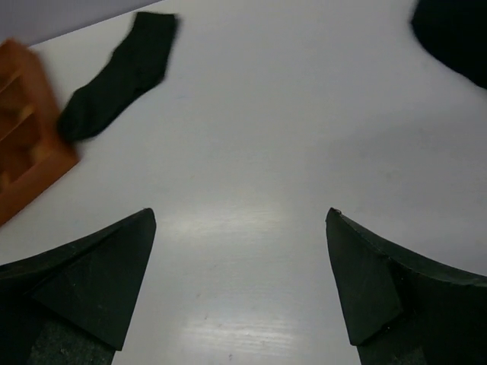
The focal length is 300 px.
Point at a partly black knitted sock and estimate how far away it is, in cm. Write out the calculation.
Pixel: (134, 70)
Edges: (75, 141), (174, 15)
Apparent span = sqrt((174 - 75)^2 + (141 - 15)^2) = 160 px
Real span ≈ 24.9 cm
Distance from the camera = focal length * real span / apparent span = 300 * 24.9 / 160 = 46.7 cm
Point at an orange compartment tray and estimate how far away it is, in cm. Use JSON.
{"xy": [38, 147], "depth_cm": 50.7}
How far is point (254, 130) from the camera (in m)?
0.392
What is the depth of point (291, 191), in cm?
36.1
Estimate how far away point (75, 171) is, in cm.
48.3
